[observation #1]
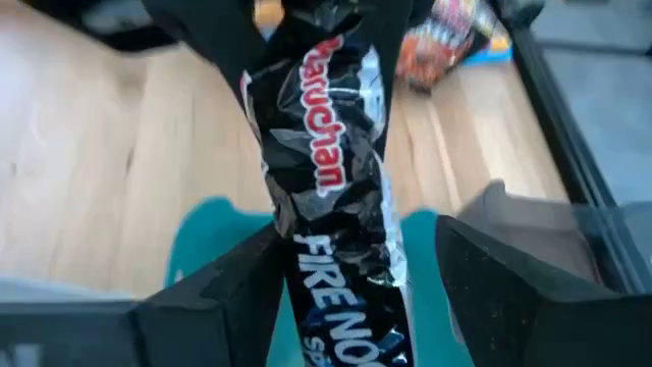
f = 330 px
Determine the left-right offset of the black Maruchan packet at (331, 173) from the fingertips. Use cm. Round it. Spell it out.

Left by one centimetre.

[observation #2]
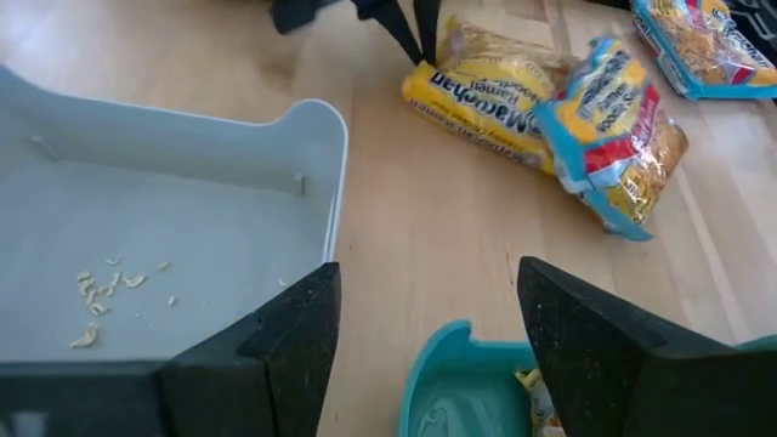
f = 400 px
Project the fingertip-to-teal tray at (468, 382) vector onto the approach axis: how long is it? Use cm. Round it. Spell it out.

Seven centimetres.

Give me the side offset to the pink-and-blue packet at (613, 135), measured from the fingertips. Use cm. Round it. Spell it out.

Right by thirteen centimetres.

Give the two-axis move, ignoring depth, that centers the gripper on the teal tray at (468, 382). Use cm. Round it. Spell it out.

Right by three centimetres, then down by ten centimetres.

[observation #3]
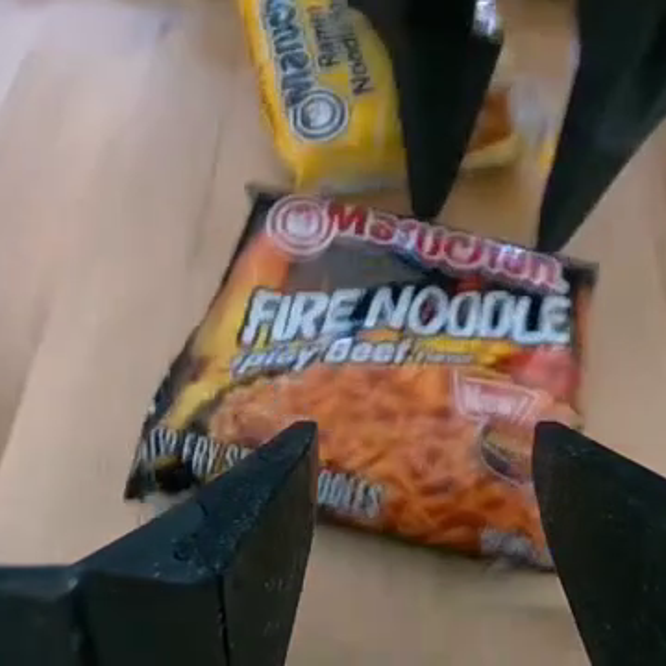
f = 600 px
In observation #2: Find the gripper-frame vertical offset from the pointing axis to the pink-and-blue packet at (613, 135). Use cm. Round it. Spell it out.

Up by two centimetres.

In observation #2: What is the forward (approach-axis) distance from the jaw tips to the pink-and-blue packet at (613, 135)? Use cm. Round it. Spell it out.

Fifteen centimetres.

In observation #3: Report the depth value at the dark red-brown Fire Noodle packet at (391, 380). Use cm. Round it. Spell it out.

Eighteen centimetres.

